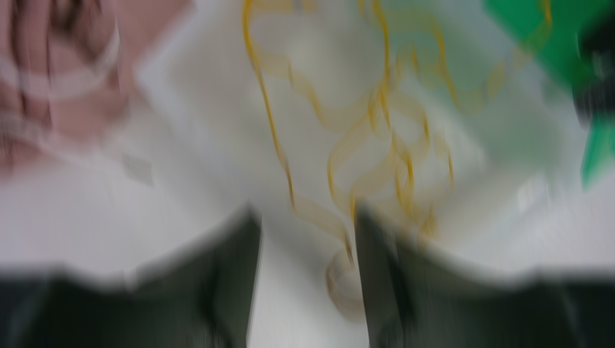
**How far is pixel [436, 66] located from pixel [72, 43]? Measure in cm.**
22

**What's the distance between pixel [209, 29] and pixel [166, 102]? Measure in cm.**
4

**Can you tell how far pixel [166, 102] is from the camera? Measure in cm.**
13

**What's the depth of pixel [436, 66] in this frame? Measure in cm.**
17

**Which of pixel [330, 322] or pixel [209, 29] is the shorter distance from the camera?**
pixel [209, 29]

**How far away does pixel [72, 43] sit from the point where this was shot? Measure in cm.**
19

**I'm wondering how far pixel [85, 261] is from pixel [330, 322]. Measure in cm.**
19

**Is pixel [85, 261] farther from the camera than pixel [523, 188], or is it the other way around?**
pixel [85, 261]

